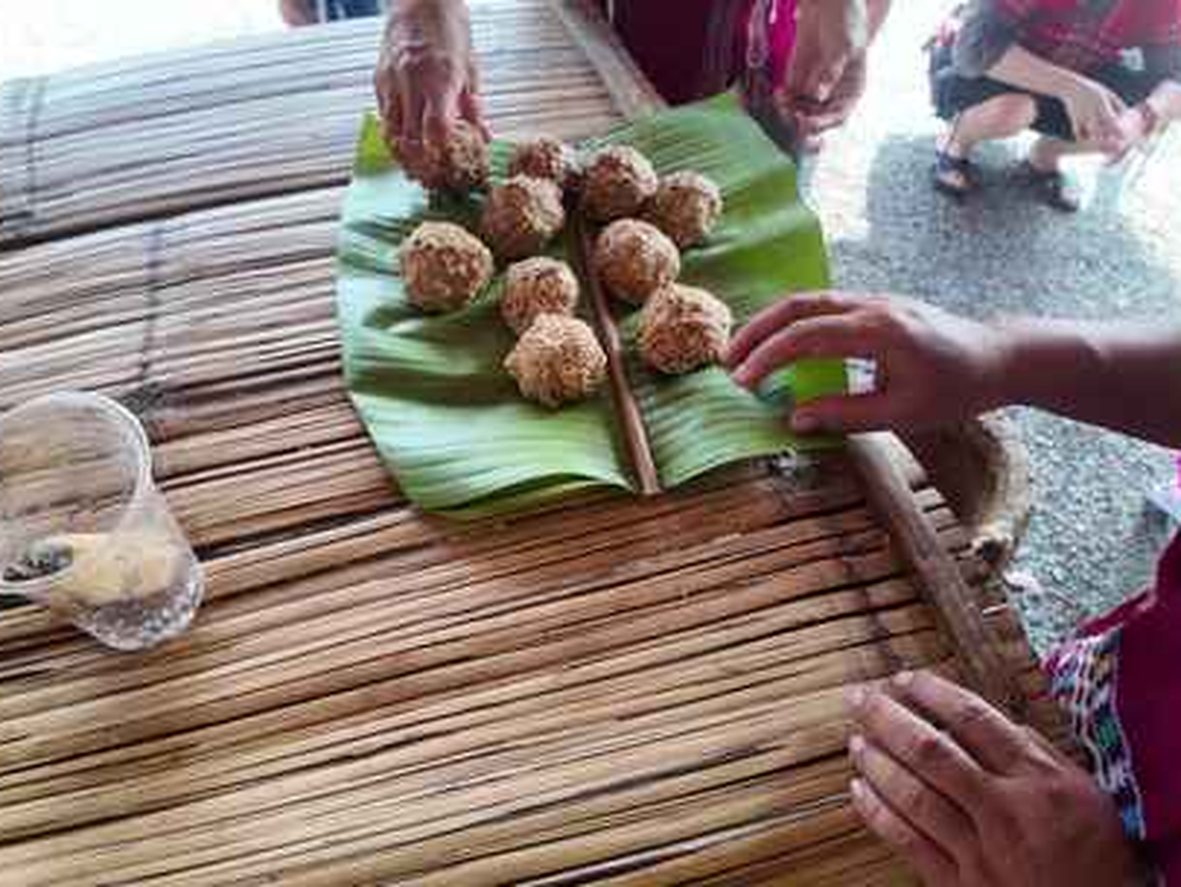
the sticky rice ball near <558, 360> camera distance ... 735 mm
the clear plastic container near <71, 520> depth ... 686 mm
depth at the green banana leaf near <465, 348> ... 799 mm
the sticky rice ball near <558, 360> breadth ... 65 mm
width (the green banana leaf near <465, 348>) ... 323 mm
